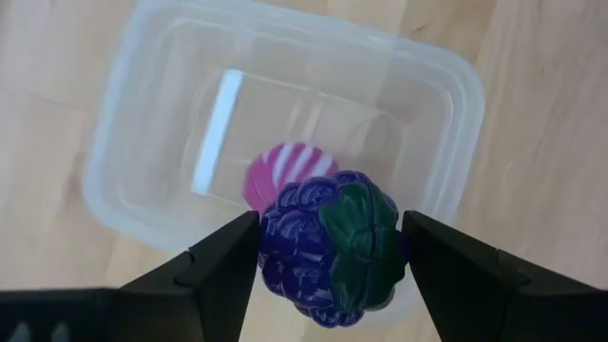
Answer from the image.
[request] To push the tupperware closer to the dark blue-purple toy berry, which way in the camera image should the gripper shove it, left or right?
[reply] Right
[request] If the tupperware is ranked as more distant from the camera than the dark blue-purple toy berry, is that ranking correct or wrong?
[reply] Correct
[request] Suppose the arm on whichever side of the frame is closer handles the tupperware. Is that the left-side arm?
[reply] Yes
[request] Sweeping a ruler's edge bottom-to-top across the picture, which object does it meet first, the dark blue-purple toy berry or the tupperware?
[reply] The dark blue-purple toy berry
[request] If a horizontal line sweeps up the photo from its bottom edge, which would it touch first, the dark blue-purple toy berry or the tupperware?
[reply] The dark blue-purple toy berry
